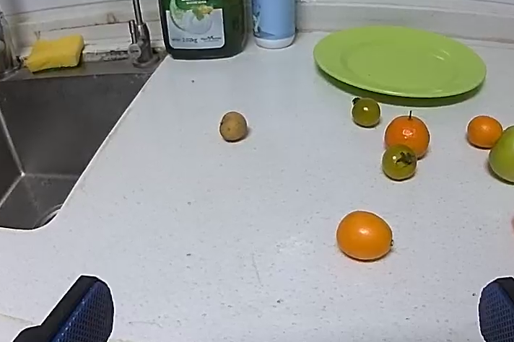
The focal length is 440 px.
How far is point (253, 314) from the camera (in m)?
0.265
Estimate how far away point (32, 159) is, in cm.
70.3
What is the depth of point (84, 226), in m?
0.326
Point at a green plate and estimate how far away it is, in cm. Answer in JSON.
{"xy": [379, 59], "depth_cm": 57.2}
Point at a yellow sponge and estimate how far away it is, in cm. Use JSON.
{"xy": [50, 53], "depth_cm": 62.5}
